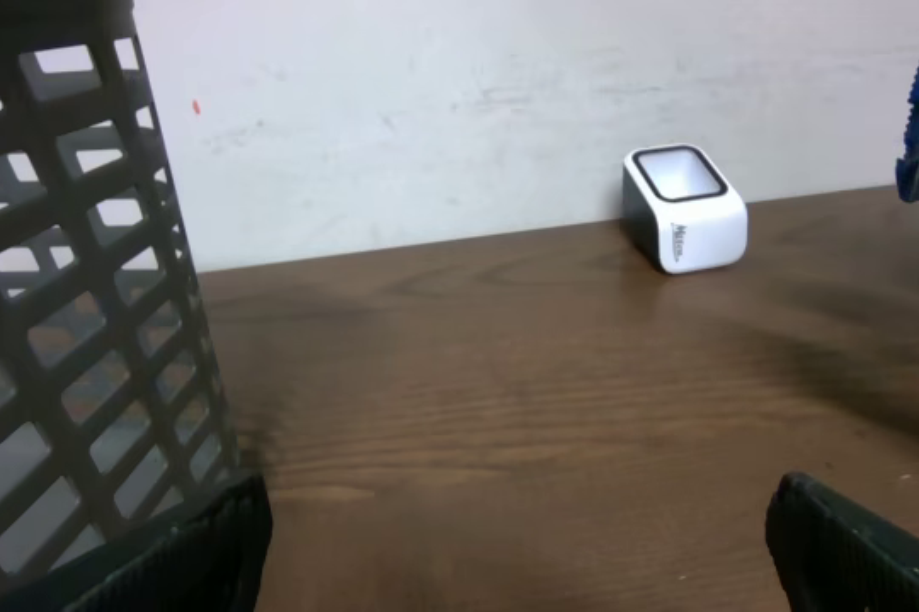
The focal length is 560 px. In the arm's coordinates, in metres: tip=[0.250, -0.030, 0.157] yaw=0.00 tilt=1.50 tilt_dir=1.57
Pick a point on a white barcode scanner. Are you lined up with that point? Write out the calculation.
White barcode scanner: pixel (686, 218)
Going straight down, the gripper lands: below the picture
Error right in the picture ≈ 0.147 m
Error up in the picture ≈ 0.399 m
Picture right, in the arm's axes = (cos(yaw), sin(yaw)) = (cos(0.00), sin(0.00)) = (1.000, 0.000)
Picture up, in the arm's axes = (-sin(yaw), cos(yaw)) = (0.000, 1.000)
Move = error right × picture right + error up × picture up = 0.147 × (1.000, 0.000) + 0.399 × (0.000, 1.000) = (0.147, 0.399) m
Goal = tip + move = (0.250, -0.030) + (0.147, 0.399) = (0.397, 0.369) m
Distance to move = √(0.147² + 0.399²) = 0.425 m
Lined up (within 0.02 m)? 0.425 ≥ 0.02, so no
